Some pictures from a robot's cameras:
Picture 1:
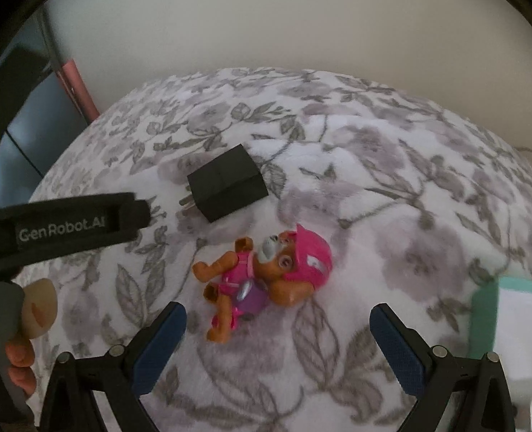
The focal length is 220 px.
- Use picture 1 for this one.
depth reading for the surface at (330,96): 25.5 cm
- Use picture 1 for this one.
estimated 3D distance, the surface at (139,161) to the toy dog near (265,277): 23.4 cm
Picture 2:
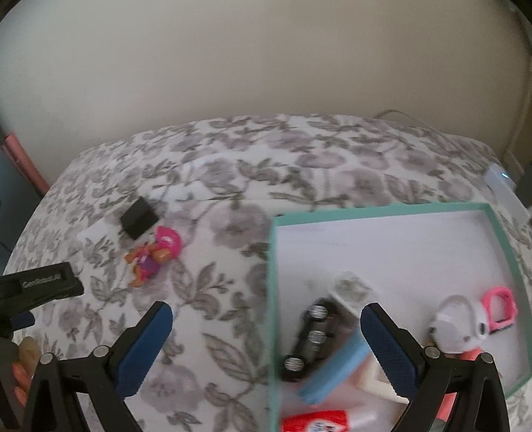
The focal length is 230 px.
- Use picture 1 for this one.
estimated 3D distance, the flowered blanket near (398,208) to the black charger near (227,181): 12.0 cm
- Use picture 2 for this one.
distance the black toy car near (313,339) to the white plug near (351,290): 4.6 cm
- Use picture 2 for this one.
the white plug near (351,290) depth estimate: 15.4 cm
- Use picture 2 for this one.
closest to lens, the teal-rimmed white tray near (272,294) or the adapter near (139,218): The teal-rimmed white tray
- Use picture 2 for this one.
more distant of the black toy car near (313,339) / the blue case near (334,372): The black toy car
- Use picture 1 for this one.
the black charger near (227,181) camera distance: 15.2 cm
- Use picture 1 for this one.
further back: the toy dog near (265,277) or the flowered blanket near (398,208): The flowered blanket
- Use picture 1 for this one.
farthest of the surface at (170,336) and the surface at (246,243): The surface at (246,243)
